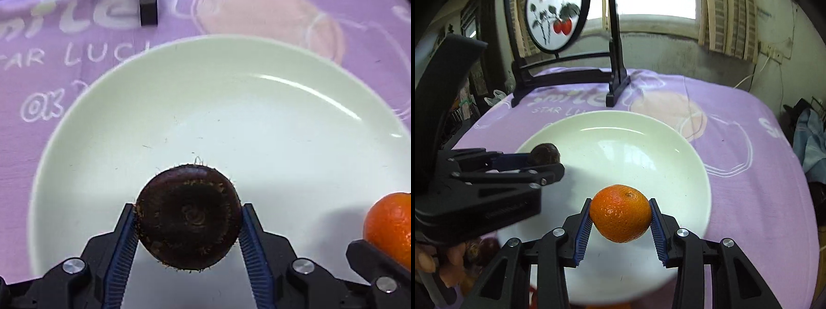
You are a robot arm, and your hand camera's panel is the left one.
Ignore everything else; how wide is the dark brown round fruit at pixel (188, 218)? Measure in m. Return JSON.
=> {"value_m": 0.043}
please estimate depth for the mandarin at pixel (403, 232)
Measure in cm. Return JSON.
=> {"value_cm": 9.5}
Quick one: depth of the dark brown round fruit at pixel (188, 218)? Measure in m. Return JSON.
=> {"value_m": 0.106}
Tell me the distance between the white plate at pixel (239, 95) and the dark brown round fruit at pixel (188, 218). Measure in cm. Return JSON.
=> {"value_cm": 12.3}
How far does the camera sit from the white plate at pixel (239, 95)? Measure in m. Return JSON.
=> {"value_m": 0.206}
